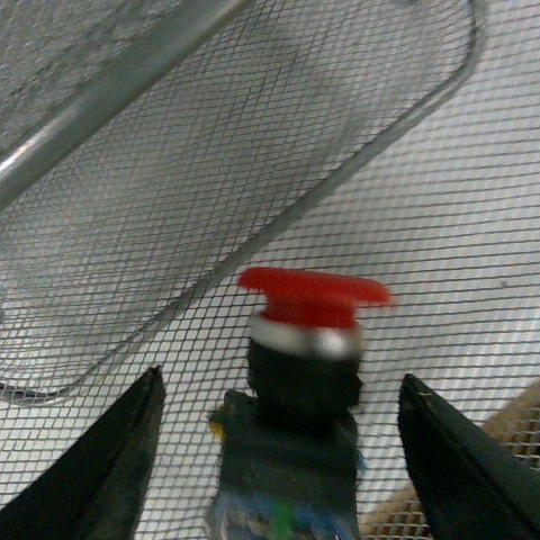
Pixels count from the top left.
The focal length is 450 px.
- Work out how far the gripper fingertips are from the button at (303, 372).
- 7 millimetres.
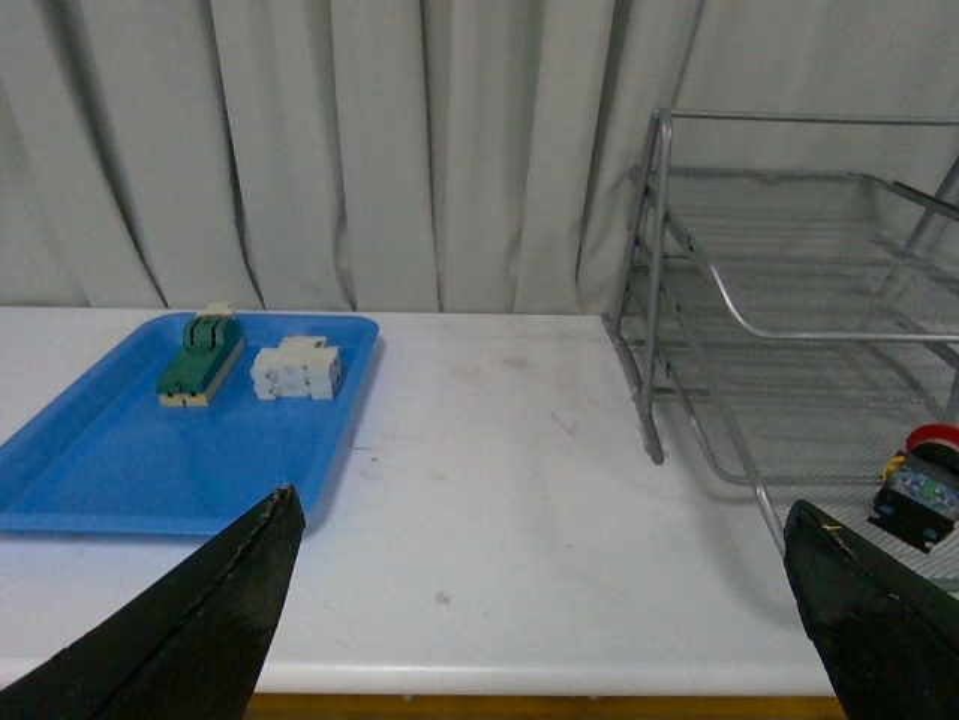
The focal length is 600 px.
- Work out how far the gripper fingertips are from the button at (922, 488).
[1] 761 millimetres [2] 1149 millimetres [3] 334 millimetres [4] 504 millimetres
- 3
